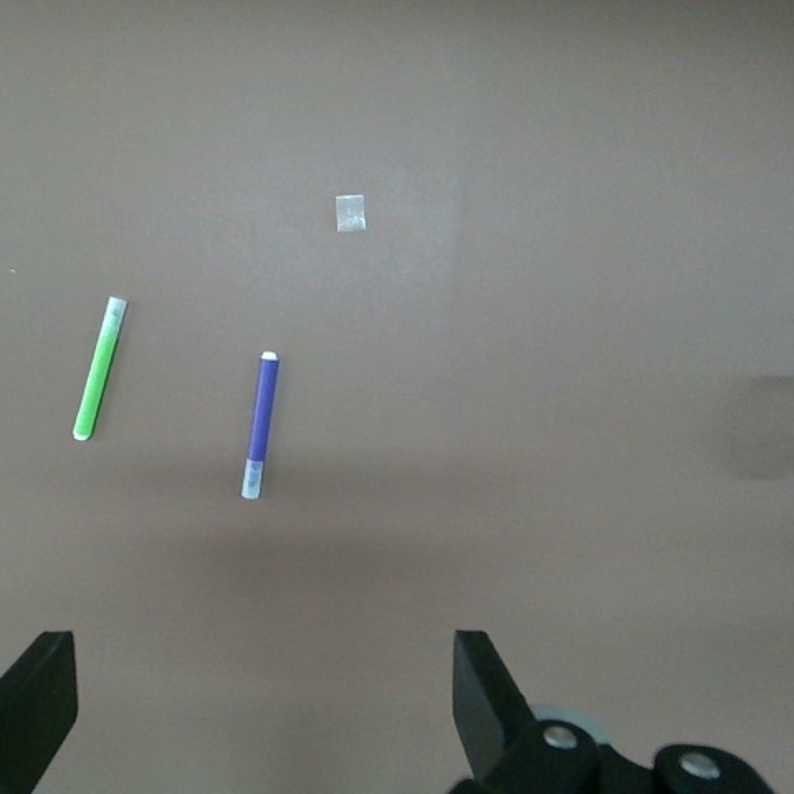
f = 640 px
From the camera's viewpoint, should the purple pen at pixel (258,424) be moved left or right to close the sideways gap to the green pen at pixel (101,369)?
Left.

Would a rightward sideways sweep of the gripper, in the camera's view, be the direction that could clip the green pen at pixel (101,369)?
No.

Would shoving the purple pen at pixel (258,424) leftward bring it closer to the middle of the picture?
No.

